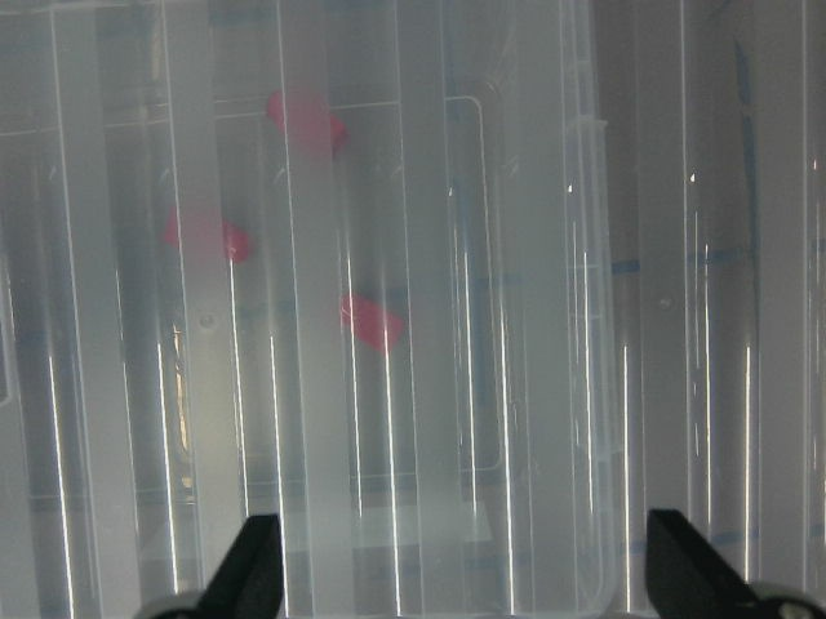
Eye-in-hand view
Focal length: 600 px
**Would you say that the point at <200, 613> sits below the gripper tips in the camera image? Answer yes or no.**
Yes.

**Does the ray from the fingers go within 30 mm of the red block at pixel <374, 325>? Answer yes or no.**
No.

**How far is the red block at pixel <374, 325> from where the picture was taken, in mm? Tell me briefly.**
315 mm.

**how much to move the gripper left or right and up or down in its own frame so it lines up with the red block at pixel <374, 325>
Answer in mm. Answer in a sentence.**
Move the gripper 34 mm left and 35 mm up.

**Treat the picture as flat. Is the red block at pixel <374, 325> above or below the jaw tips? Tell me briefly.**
In the picture, the red block at pixel <374, 325> is above the jaw tips.

